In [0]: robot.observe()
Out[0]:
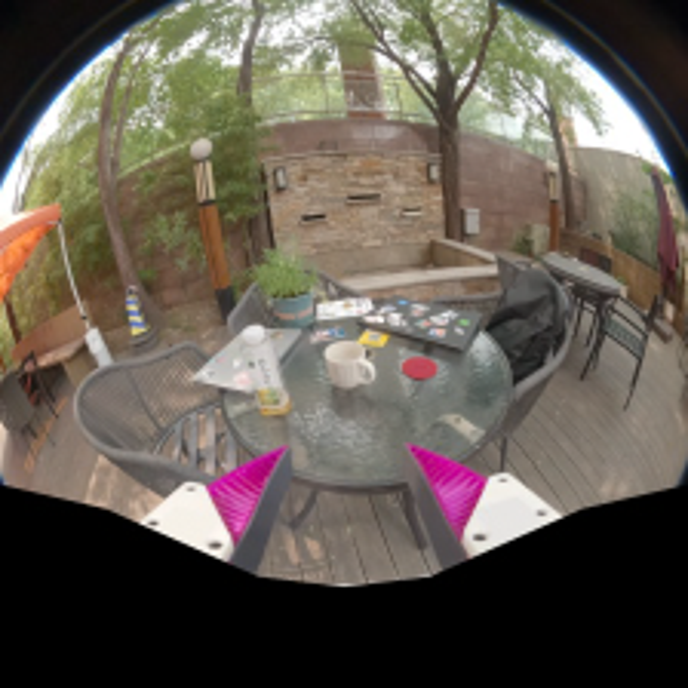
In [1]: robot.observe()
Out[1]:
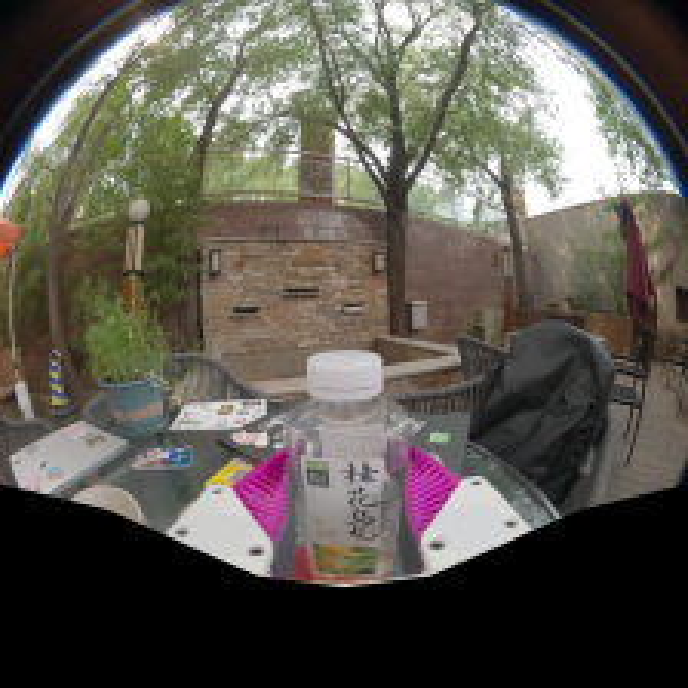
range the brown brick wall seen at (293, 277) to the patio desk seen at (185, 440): 9.8 feet
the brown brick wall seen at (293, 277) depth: 10.5 feet
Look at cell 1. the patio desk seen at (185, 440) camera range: 1.4 feet
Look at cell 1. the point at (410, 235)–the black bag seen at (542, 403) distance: 12.1 feet
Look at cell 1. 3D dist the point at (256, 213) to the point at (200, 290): 3.9 feet
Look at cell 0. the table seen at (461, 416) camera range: 1.7 feet
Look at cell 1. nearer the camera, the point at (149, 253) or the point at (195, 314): the point at (149, 253)
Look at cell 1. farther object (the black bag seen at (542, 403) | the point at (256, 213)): the point at (256, 213)
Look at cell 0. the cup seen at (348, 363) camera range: 1.9 feet
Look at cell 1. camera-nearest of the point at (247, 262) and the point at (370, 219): the point at (247, 262)
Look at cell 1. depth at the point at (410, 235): 12.0 feet
